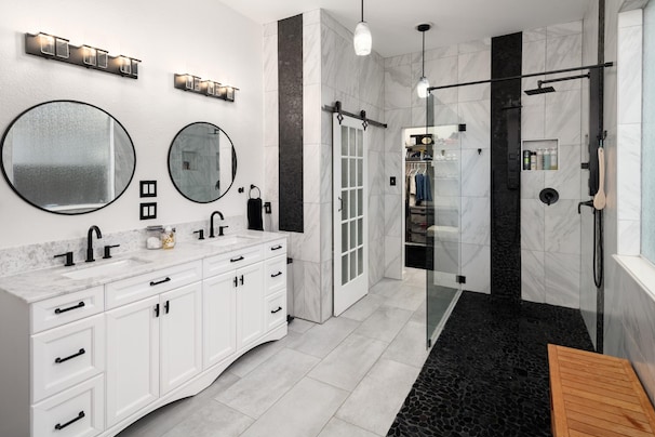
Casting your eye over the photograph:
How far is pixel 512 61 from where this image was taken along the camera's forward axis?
4136 mm

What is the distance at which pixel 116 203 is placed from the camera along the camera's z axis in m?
2.50

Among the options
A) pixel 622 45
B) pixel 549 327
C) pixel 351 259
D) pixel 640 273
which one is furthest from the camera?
pixel 351 259

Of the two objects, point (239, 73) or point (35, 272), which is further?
point (239, 73)

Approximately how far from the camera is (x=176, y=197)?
2941mm

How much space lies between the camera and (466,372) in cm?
269

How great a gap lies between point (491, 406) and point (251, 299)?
6.07 ft

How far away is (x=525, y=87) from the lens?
13.3 ft

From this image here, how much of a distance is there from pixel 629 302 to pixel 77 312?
2.78 m

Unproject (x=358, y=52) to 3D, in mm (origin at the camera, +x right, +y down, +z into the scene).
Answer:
(204, -1100, 2352)

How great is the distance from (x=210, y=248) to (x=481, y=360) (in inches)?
90.6

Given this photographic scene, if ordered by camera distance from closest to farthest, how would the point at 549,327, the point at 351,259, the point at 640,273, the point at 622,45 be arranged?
the point at 640,273
the point at 622,45
the point at 549,327
the point at 351,259

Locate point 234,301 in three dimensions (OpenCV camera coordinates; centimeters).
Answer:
(-71, 63, 272)

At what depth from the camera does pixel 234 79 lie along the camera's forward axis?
3.42m

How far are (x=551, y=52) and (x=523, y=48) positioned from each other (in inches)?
11.7

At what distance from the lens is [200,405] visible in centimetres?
232

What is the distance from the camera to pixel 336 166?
3756 mm

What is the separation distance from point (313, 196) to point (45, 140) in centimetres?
210

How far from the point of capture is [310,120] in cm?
349

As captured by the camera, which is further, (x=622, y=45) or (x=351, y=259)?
(x=351, y=259)

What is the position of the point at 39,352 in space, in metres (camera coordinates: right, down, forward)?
(-1.31, 0.61, 1.64)

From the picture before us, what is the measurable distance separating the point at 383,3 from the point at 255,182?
212 centimetres

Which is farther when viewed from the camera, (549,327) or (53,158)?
(549,327)
